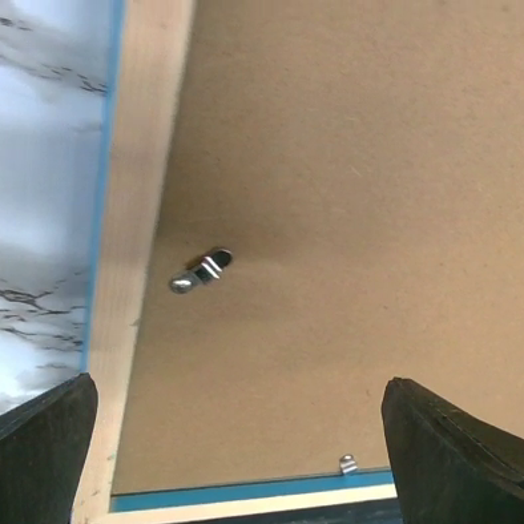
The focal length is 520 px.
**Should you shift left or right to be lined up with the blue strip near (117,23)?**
left

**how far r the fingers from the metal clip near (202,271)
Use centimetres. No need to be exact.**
4

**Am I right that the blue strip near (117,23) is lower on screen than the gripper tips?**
no

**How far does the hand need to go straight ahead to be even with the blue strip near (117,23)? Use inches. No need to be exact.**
2

